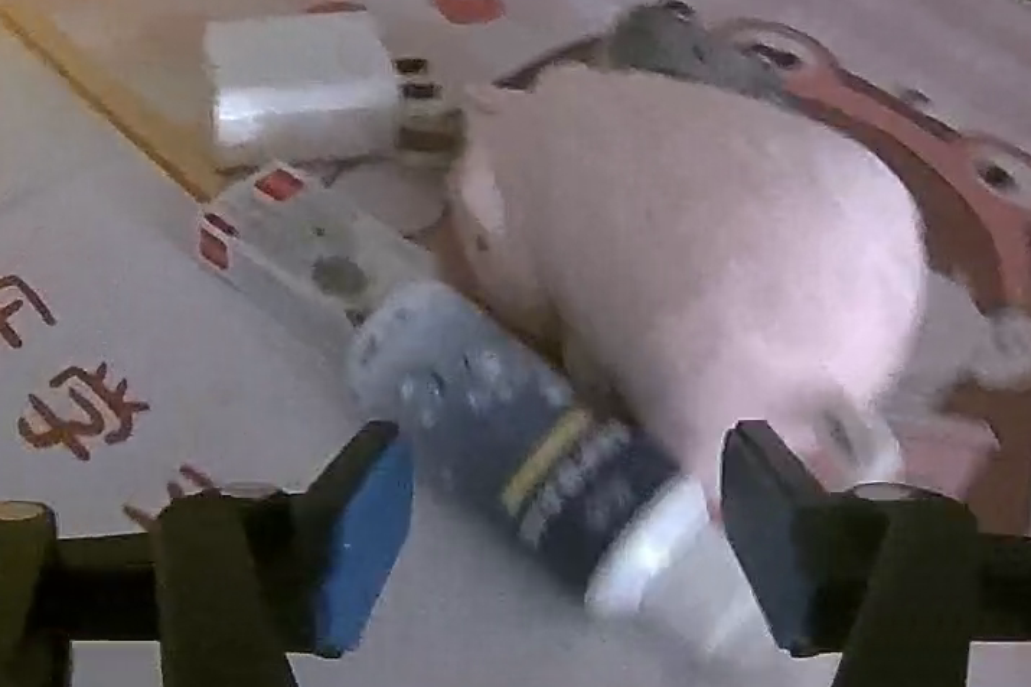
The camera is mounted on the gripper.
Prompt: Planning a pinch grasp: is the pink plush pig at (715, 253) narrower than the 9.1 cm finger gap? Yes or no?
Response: yes

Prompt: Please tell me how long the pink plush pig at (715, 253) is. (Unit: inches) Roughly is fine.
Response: 4

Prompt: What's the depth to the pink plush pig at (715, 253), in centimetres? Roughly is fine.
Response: 21

